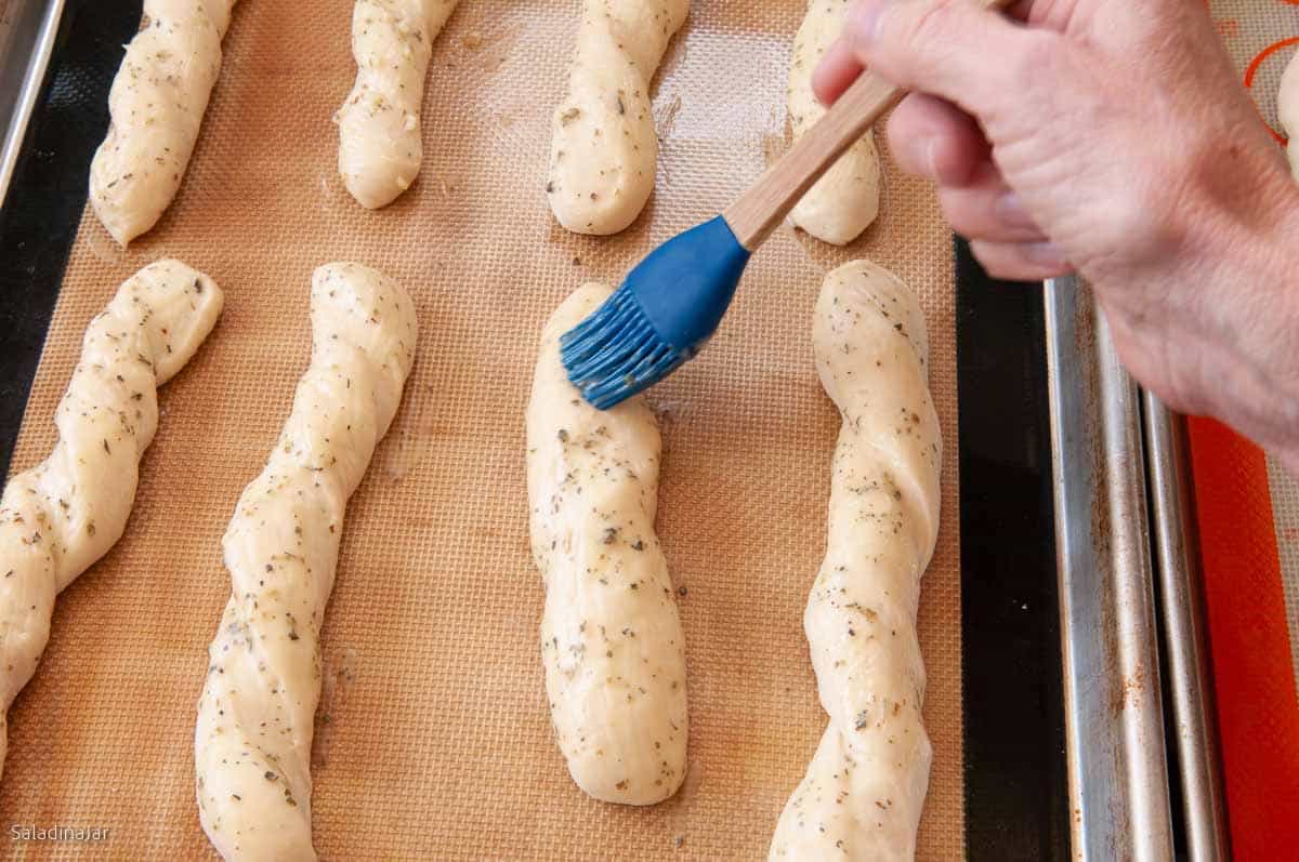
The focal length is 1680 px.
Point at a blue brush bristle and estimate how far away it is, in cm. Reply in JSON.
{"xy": [656, 315], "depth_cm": 50.5}
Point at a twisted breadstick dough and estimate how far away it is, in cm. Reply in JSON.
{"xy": [605, 584], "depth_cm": 49.5}
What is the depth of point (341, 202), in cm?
59.0
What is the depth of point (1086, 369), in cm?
55.3
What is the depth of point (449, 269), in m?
0.579
